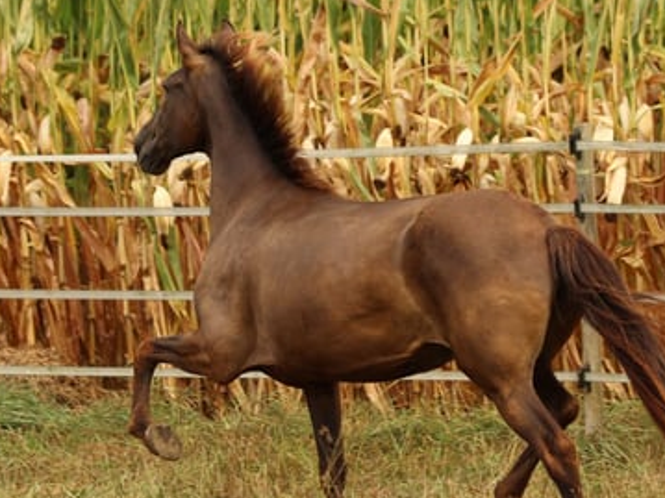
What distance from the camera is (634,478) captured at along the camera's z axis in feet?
52.2

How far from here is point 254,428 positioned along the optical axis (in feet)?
57.3

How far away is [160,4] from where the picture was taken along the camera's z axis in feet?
65.9

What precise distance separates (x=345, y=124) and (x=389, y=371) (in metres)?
5.69

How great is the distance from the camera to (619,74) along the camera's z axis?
61.5 feet

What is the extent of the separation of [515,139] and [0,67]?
9.58 feet

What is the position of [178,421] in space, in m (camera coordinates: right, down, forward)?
(-0.68, 0.76, 17.95)

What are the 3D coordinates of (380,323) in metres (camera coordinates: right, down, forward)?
(0.16, 0.24, 13.42)

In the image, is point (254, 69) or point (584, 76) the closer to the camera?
point (254, 69)

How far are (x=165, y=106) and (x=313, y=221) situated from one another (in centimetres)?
139

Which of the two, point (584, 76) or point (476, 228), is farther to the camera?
point (584, 76)

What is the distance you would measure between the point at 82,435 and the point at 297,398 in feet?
3.30

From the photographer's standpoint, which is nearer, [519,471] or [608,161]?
[519,471]

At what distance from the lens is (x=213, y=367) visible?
558 inches

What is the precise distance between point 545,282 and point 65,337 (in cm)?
672

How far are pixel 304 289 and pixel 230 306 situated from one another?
0.63 metres

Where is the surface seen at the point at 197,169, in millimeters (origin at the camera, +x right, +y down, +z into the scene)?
(-630, -371, 18992)

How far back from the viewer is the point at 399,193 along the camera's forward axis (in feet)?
60.7

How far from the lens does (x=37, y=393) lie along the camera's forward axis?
18.9 metres

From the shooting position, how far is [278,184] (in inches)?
576

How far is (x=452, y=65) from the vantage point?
62.7ft
